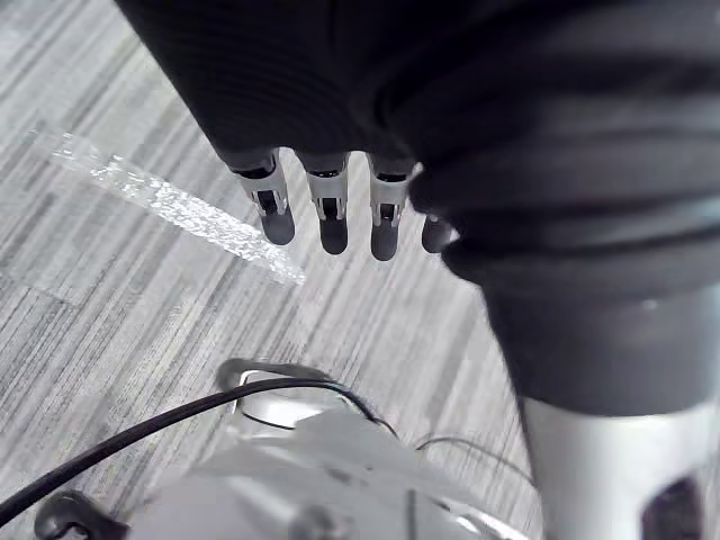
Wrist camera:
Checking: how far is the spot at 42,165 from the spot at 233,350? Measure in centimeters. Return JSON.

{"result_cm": 36.9}

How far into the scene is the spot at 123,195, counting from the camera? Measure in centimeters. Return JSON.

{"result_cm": 50.0}

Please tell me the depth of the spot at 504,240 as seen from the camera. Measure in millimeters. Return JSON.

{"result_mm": 63}

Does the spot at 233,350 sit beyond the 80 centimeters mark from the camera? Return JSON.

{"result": false}

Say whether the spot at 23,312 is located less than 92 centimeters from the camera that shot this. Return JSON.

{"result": true}

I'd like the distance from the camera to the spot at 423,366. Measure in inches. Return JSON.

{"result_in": 24.8}

